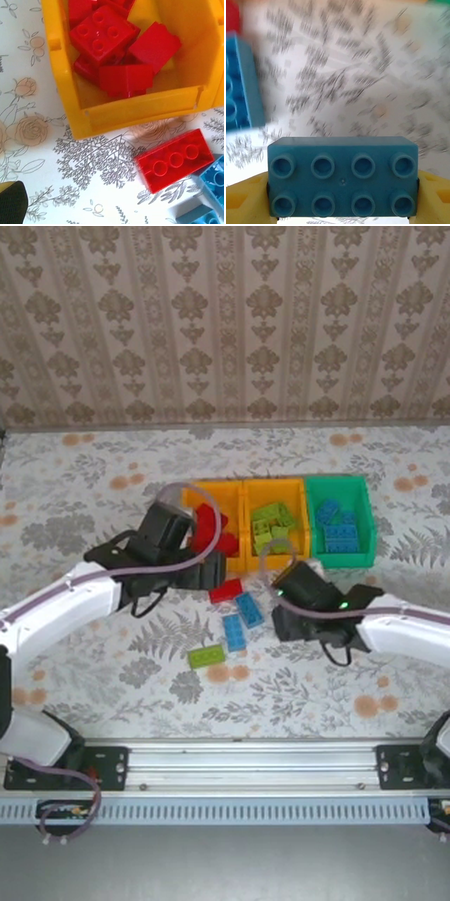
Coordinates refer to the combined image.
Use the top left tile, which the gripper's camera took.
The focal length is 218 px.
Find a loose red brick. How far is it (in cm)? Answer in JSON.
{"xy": [174, 159], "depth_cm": 18.8}
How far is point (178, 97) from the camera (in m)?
0.174
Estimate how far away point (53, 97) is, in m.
0.198
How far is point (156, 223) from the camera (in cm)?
19.7
